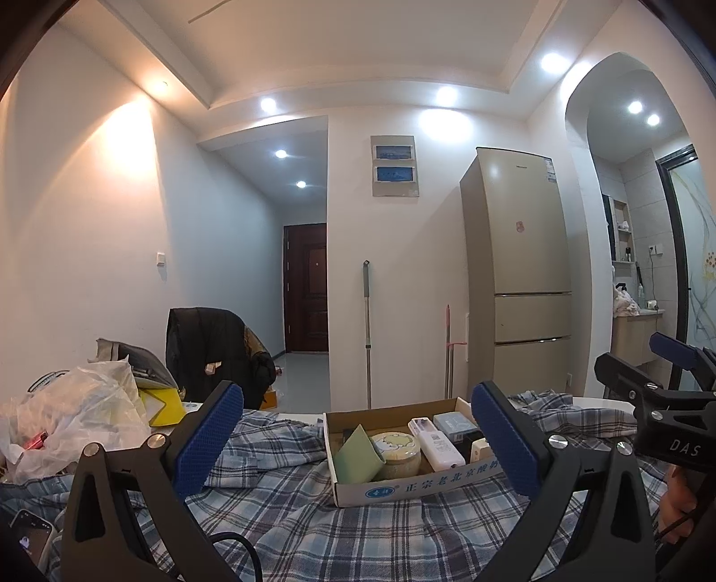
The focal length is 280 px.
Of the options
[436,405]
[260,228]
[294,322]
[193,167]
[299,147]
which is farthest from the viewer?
[294,322]

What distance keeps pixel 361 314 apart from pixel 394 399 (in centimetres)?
61.5

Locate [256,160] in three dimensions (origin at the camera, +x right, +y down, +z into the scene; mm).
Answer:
(-1114, -1568, 2596)

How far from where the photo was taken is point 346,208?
5.902 ft

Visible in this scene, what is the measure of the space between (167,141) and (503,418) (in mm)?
2473

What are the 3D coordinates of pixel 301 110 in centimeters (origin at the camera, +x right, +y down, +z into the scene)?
(-45.4, -155.6, 180.9)

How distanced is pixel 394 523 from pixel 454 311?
5.403 feet

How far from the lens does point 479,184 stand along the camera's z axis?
51.66 inches

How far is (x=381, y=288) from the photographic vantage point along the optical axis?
1.780 m

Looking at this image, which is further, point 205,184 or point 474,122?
point 205,184

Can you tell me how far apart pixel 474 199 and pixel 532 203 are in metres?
0.354

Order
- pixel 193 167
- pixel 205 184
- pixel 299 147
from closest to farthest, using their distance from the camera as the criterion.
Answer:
pixel 193 167 → pixel 205 184 → pixel 299 147

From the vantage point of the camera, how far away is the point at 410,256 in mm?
1763

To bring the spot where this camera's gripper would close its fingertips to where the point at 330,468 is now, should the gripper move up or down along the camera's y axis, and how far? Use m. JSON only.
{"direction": "down", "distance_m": 0.145}

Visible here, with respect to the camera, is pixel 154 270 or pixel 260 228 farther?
pixel 260 228

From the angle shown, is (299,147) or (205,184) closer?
(205,184)

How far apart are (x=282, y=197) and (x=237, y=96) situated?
2328 millimetres

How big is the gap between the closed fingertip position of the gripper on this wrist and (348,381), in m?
1.728

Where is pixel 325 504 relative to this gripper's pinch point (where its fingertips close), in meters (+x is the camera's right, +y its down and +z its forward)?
(-0.035, 0.183, 0.107)

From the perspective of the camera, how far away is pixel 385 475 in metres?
0.268

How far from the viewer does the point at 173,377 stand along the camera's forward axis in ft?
4.041

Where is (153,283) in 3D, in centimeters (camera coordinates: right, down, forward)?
(-147.5, -13.6, 158.3)

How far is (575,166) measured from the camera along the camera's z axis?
1225 millimetres

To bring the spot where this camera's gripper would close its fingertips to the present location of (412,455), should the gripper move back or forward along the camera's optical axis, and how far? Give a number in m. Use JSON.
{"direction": "forward", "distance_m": 0.147}

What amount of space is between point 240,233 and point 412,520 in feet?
10.870

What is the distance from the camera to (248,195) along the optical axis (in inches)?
124.00

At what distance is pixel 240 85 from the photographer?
147.1 centimetres
